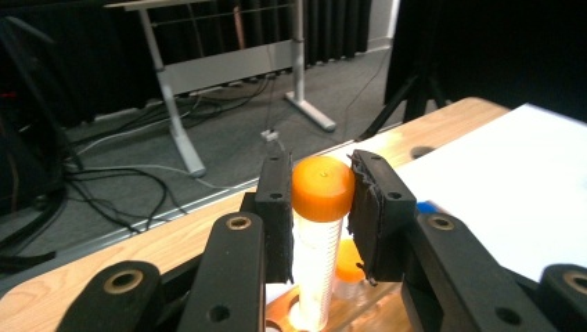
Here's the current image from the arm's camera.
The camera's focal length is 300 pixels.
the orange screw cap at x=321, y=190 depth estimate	0.1 metres
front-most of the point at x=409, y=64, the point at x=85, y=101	The point at x=409, y=64
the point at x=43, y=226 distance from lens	1.2 metres
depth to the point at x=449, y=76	1.4 metres
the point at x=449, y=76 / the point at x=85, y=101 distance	1.9 metres
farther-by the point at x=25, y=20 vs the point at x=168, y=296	1.3 metres
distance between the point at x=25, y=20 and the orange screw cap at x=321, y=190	2.0 metres
